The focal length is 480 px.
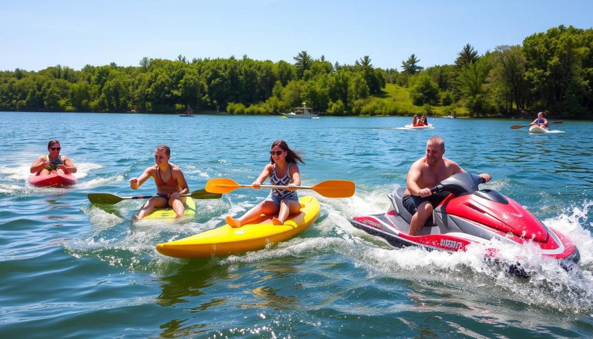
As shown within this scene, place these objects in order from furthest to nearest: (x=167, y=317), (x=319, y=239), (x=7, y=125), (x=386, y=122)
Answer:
(x=386, y=122) → (x=7, y=125) → (x=319, y=239) → (x=167, y=317)

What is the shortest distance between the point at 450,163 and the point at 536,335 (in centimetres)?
294

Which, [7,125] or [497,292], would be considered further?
[7,125]

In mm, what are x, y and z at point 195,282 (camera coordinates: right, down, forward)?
(-1110, 1235, 5239)

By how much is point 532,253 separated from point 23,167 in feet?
46.0

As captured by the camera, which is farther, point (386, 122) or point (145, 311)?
point (386, 122)

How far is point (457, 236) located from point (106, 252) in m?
4.36

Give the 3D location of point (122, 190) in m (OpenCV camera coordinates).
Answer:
(-4.02, 0.48, 11.02)

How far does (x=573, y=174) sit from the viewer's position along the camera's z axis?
1235cm

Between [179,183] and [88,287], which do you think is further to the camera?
[179,183]

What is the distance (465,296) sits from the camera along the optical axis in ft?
15.1

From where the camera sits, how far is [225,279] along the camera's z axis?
5323 mm

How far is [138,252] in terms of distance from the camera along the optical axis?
6163 millimetres

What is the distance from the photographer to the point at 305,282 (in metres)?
5.14

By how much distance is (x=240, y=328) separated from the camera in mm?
3996

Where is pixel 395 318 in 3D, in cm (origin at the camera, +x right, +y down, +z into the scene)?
(86, 129, 416)

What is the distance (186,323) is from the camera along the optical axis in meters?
4.13

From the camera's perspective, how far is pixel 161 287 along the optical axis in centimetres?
504

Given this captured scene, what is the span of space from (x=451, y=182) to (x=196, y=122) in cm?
5067

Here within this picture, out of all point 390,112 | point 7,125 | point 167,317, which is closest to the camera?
point 167,317

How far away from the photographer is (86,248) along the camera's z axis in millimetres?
6300

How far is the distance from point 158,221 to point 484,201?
4.79 meters

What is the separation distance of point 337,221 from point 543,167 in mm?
8413
